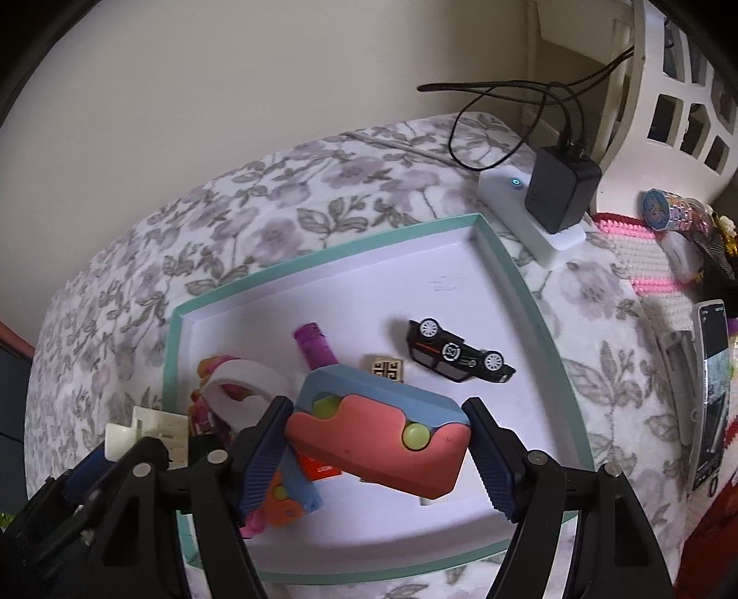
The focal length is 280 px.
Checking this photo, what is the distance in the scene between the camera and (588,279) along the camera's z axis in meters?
0.20

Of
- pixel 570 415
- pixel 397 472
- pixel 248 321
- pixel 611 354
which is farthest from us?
pixel 248 321

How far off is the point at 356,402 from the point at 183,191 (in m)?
0.52

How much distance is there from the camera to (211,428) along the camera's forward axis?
0.553 ft

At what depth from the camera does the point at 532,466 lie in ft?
0.22

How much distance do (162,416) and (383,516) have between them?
0.470ft

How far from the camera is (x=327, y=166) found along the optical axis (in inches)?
12.69

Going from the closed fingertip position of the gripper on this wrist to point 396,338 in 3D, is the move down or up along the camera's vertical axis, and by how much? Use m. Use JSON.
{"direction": "up", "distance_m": 0.026}

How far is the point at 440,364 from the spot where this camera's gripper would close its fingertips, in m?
0.06

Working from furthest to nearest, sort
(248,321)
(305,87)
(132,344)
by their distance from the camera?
(305,87), (132,344), (248,321)

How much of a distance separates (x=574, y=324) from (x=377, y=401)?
181 millimetres

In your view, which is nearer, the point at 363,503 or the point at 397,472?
the point at 397,472

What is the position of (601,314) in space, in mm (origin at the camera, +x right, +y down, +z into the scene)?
(193, -9, 185)

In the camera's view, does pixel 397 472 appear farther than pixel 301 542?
No

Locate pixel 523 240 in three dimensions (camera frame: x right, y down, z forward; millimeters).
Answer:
(134, -76, 221)

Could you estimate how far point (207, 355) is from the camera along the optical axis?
22.7cm

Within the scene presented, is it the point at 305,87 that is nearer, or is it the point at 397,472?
the point at 397,472

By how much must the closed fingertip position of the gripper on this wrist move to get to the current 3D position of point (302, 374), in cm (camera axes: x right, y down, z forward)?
(-5.4, 0.0, 7.5)

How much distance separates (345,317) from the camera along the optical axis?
219mm

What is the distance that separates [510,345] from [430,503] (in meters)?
0.12

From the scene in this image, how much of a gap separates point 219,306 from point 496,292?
243 mm

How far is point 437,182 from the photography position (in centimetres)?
27.5

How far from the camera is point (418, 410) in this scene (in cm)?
10.4

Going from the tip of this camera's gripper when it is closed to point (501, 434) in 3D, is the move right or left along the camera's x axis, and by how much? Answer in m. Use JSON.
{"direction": "right", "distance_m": 0.043}

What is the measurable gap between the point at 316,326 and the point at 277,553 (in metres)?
0.18

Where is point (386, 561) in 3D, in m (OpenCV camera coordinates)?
(0.008, 0.155, 0.137)

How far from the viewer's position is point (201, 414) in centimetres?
17.5
